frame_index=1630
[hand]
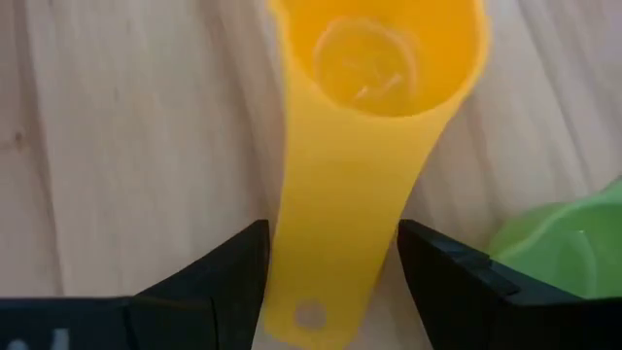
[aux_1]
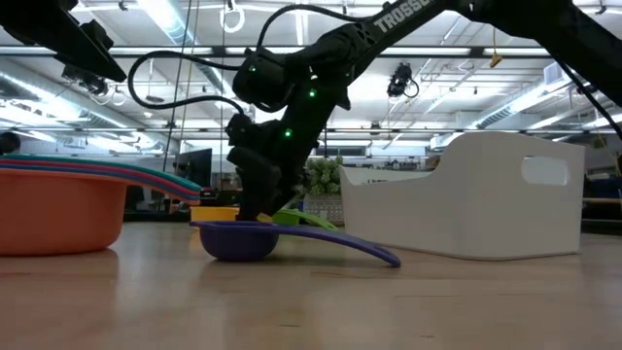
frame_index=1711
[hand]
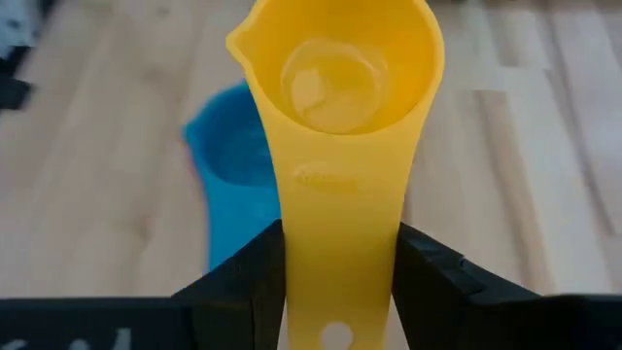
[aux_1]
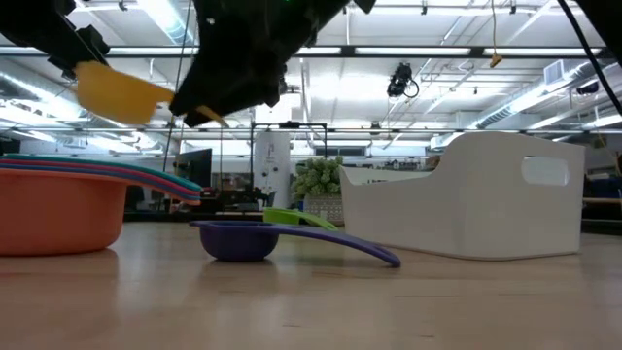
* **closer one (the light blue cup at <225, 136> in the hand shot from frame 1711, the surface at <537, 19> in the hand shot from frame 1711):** the light blue cup at <225, 136> in the hand shot from frame 1711
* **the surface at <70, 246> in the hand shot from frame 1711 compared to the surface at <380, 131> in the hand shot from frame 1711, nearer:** the surface at <380, 131> in the hand shot from frame 1711
